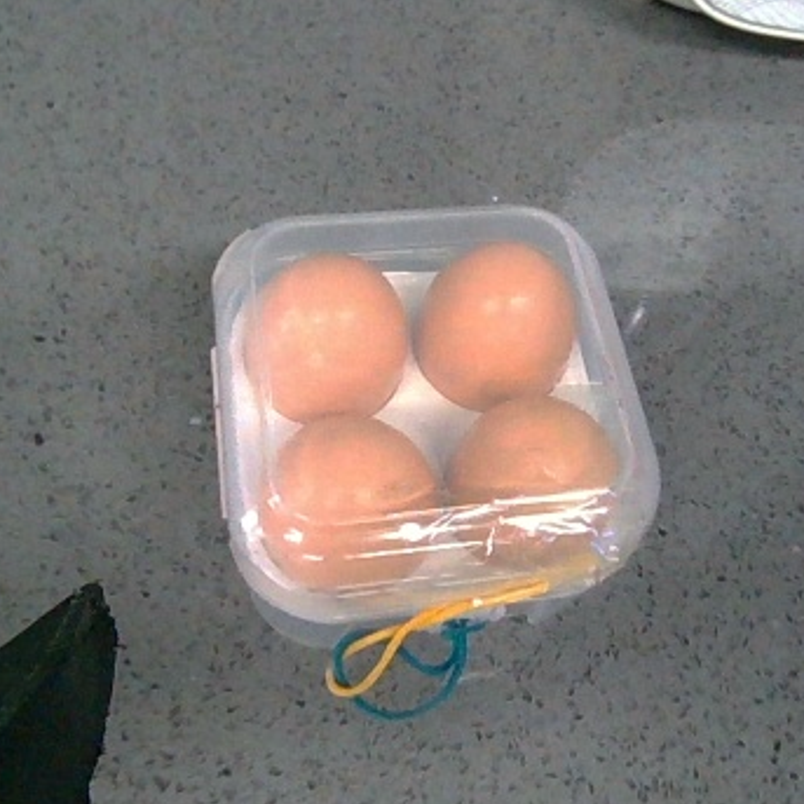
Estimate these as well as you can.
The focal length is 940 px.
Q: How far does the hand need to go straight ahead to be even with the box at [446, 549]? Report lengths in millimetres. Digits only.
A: 86
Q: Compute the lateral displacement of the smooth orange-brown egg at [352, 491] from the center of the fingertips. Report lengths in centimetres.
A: left 2.1
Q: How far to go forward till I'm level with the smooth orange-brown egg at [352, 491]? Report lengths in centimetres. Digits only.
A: 9.3
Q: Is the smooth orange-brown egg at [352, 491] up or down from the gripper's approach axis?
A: down
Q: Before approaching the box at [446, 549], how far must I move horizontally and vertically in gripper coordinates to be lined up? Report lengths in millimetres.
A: left 1, then down 57
